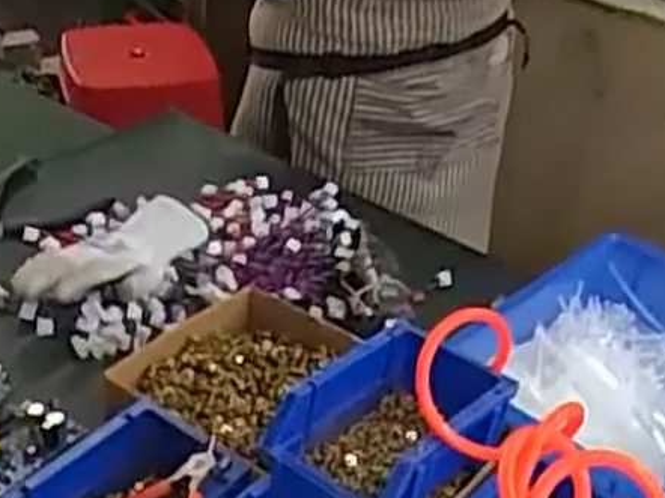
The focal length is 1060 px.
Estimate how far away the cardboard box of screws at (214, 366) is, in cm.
84.8
